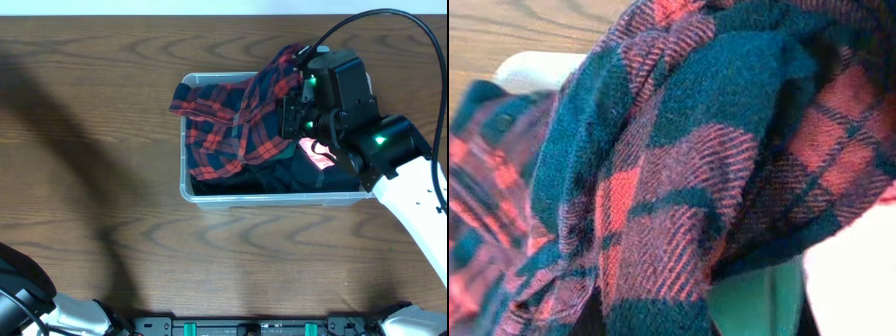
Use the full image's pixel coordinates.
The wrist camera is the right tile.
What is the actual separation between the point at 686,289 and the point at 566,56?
249mm

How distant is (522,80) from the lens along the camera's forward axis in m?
0.290

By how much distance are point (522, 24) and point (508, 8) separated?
41 millimetres

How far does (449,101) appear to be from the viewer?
1.547ft

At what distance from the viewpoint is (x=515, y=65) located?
28.8cm

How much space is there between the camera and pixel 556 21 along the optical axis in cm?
46.8

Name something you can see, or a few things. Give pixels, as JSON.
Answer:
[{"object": "green garment", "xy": [757, 312]}, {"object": "plaid shirt", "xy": [745, 139]}]

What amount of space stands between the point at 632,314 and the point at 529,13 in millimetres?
501

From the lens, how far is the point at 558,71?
284mm

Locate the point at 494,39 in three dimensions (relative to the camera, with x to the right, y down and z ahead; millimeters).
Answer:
(-229, -164, 484)

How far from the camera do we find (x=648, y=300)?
0.227 feet

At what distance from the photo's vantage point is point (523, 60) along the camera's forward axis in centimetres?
28.7

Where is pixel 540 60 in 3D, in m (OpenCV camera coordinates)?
(-0.099, -0.080, 0.285)

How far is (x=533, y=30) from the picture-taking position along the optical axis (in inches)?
18.56
